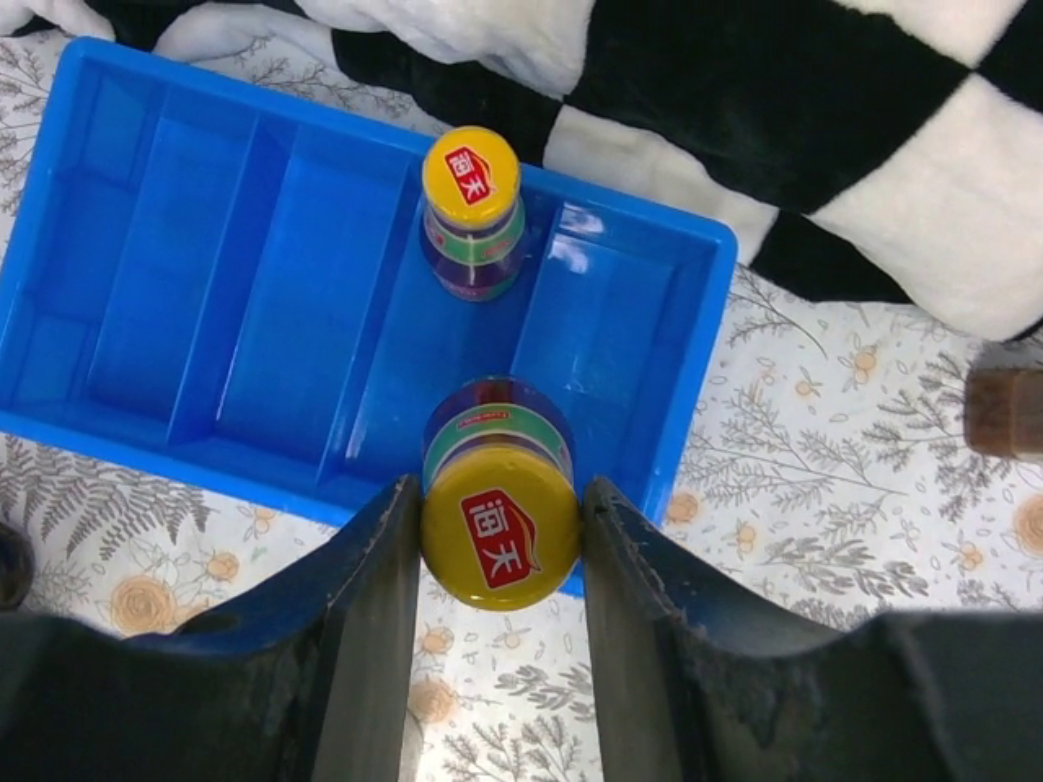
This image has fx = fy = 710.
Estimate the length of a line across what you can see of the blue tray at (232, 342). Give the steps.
True size ≈ 34.6 cm
Edge pixels: (16, 226), (689, 418)
Apparent size = sqrt((689 - 16)^2 + (418 - 226)^2) = 700 px
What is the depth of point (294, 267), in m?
0.424
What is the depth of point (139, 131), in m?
0.404
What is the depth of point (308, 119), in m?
0.343
